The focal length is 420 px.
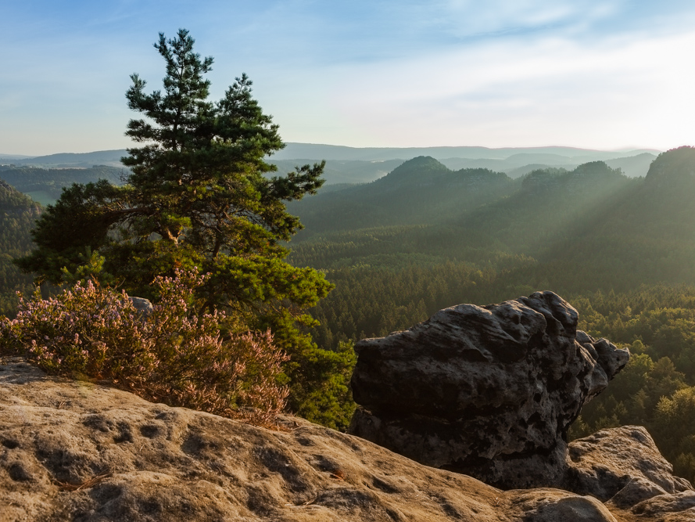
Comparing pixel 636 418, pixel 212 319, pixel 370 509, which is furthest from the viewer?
pixel 636 418

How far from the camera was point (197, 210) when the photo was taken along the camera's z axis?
21622 mm

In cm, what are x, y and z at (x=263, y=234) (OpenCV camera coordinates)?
(-419, -132, 2107)

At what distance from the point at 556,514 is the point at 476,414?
220 inches

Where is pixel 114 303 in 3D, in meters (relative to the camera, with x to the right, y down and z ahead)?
(-3.88, 0.70, 7.13)

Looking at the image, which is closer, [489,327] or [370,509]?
[370,509]

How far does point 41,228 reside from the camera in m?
20.4

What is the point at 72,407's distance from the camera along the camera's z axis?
16.7ft

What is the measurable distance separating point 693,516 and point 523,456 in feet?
15.9

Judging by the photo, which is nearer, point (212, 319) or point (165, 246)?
point (212, 319)

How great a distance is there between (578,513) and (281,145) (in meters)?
20.9

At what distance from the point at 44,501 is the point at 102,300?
13.9 feet

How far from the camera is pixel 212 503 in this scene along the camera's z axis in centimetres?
389

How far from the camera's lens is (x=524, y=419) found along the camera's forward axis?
11.2 m

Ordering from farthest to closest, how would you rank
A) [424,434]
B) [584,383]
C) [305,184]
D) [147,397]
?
[305,184] → [584,383] → [424,434] → [147,397]

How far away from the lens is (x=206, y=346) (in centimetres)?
698

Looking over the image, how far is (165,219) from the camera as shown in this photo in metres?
18.2

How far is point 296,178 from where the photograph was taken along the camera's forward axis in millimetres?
23087

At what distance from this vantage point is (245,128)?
69.2 ft

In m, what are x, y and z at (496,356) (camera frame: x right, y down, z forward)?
(4.07, 2.60, 11.41)

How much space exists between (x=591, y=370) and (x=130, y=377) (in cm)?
1299

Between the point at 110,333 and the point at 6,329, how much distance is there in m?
1.93

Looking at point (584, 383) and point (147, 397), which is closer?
point (147, 397)
